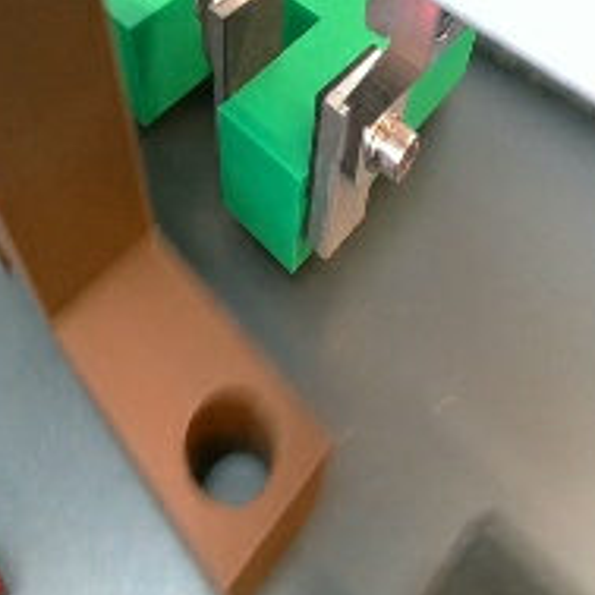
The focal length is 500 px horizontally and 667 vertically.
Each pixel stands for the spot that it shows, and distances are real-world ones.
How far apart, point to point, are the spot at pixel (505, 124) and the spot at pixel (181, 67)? 5in
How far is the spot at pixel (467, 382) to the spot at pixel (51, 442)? 5in
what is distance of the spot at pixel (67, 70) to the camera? 3in
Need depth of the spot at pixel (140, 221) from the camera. 5in
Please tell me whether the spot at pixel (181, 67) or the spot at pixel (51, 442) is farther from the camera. The spot at pixel (181, 67)
